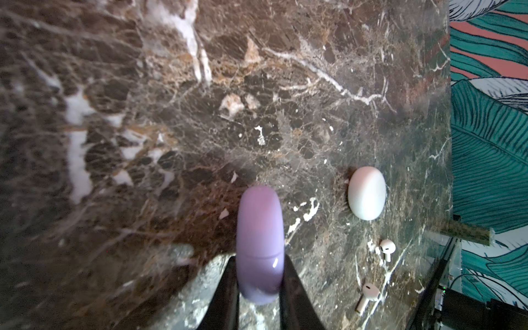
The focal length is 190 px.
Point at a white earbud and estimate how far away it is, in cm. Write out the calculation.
Pixel: (371, 291)
Endpoints: (357, 306), (376, 287)
Span in pixels = √((376 - 357)² + (306 - 287)²) = 27 px
True span ≈ 2.9 cm
Distance = focal length × true span / span in pixels = 190 × 2.9 / 27 = 20.4 cm
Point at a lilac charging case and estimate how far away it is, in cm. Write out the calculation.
Pixel: (261, 225)
Endpoints: (236, 245), (284, 245)
Span in pixels = 284 - 236 = 48 px
True span ≈ 2.1 cm
Distance = focal length × true span / span in pixels = 190 × 2.1 / 48 = 8.3 cm
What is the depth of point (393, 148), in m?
0.254
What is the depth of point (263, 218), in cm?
8.7
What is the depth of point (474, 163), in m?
0.502
